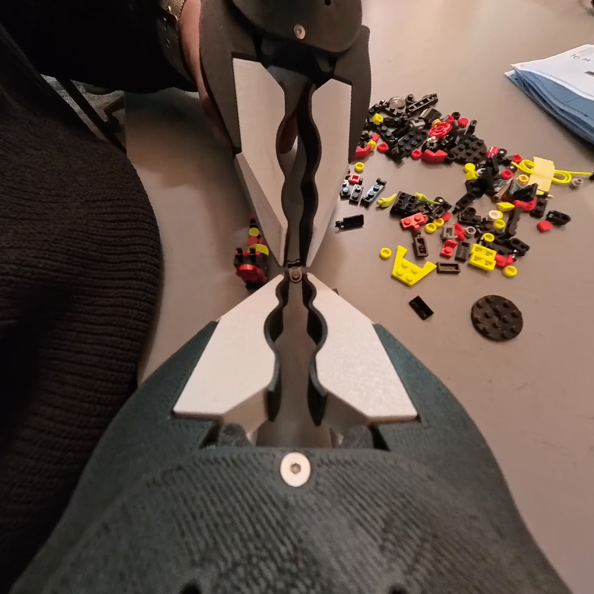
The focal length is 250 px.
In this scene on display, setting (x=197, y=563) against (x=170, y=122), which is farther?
(x=170, y=122)

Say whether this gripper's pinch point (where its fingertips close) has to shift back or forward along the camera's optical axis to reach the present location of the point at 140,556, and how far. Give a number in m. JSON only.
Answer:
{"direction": "back", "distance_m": 0.113}

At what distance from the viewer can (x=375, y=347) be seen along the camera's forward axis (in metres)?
0.08

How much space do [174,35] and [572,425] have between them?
357mm

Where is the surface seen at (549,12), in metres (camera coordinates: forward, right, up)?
(0.281, 0.285, 0.321)

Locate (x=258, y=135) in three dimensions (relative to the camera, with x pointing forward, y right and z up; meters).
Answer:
(0.127, -0.019, 0.082)

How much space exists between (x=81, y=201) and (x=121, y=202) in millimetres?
23

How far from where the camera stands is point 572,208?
19.9 centimetres

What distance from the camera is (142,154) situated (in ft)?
0.78

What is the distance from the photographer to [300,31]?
122mm

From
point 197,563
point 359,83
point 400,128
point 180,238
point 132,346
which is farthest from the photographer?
point 400,128

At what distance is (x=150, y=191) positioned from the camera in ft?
0.72

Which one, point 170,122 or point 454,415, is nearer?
point 454,415

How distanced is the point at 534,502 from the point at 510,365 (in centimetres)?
7.4

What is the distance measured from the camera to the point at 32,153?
6.52 inches

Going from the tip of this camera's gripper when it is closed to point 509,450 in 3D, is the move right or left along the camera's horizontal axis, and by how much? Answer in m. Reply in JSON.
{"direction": "right", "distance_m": 0.126}

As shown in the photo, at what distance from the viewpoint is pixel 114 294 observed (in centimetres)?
16.5

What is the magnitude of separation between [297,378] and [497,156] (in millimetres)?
251

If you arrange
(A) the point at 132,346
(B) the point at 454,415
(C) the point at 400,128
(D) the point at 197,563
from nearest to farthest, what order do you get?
(D) the point at 197,563 < (B) the point at 454,415 < (A) the point at 132,346 < (C) the point at 400,128

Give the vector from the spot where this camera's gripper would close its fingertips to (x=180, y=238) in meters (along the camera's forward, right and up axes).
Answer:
(0.054, -0.097, 0.034)

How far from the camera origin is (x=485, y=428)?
15.3 cm

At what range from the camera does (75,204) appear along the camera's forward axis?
167 mm

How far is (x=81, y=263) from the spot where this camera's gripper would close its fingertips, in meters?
0.14

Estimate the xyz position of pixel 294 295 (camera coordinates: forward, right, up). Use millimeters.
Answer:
(187, -2, 1)

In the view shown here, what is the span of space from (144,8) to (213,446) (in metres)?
0.26

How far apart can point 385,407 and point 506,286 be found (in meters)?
0.18
